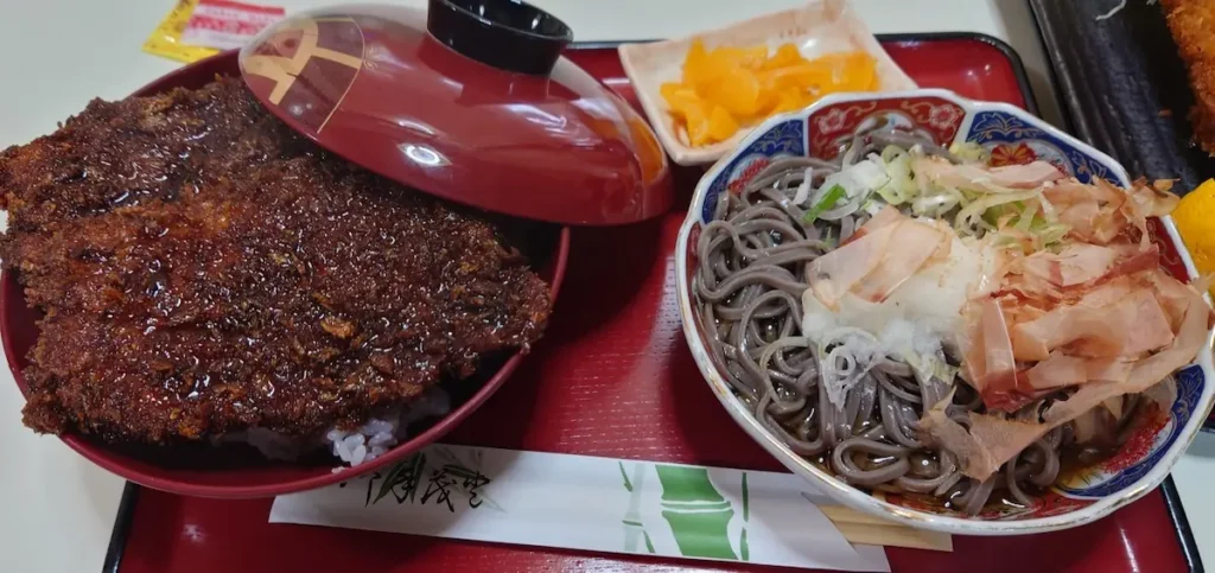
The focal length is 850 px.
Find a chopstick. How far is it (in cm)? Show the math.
Position in the image: (883, 530)
Endpoints: (819, 509), (953, 548)
Size in the image = sqrt((953 - 819)^2 + (548 - 509)^2) = 140 px
Physical size: about 4.1 cm
Distance from the camera = focal length * physical size / size in the image = 850 * 4.1 / 140 = 24.9 cm
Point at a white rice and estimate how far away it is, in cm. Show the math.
Position in the image: (352, 438)
Endpoints: (226, 440), (450, 409)
Size in the image = sqrt((450 - 226)^2 + (440 - 409)^2) = 226 px
Physical size: about 6.3 cm
Distance from the camera = focal length * physical size / size in the image = 850 * 6.3 / 226 = 23.7 cm
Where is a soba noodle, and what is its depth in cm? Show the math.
Position in the image: (793, 363)
Endpoints: (719, 199), (967, 513)
Size in the image = sqrt((967 - 719)^2 + (513 - 199)^2) = 400 px
Physical size: about 12.3 cm
Distance from the camera = focal length * physical size / size in the image = 850 * 12.3 / 400 = 26.1 cm
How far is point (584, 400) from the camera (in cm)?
28.5
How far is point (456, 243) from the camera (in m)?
0.246
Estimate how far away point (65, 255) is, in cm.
22.9
